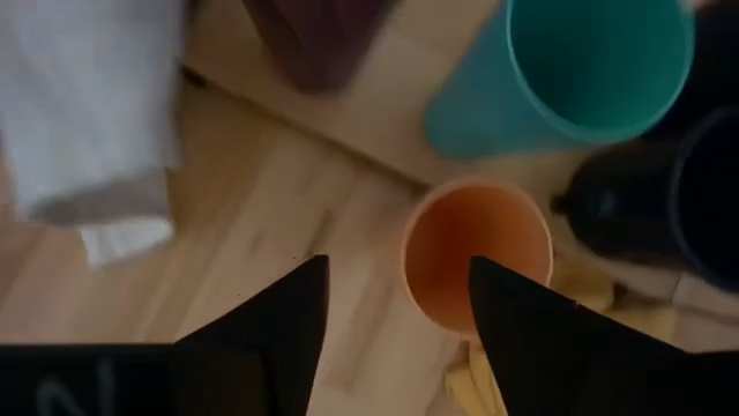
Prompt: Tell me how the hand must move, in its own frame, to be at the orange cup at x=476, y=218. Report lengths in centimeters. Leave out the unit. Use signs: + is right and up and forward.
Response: +5.1, -2.5, +11.0

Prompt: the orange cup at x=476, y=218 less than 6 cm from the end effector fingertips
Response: no

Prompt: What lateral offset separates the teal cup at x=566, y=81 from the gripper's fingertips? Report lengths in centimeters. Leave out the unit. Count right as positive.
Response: +8.4

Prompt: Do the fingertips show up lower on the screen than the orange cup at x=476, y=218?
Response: yes

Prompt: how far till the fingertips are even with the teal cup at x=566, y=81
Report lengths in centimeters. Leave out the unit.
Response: 9.6

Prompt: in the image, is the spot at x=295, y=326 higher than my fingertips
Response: no

